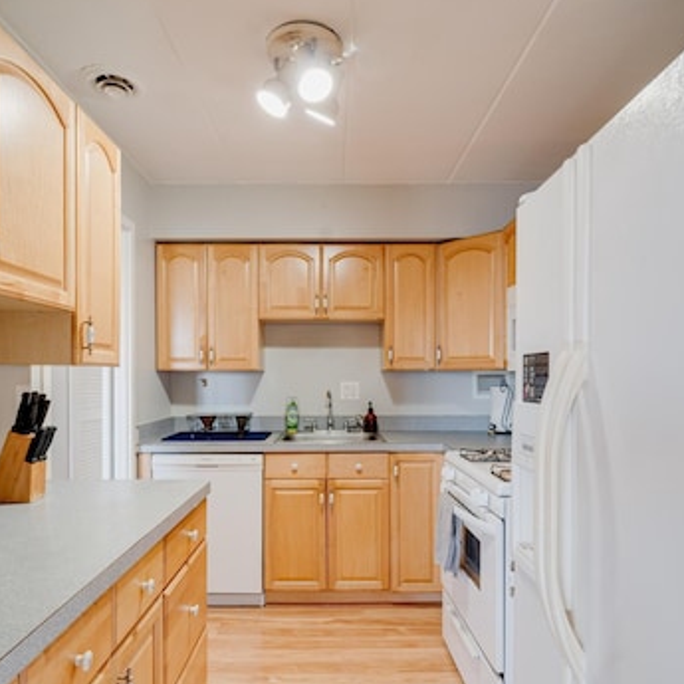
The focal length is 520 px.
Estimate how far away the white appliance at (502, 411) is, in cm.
327.4
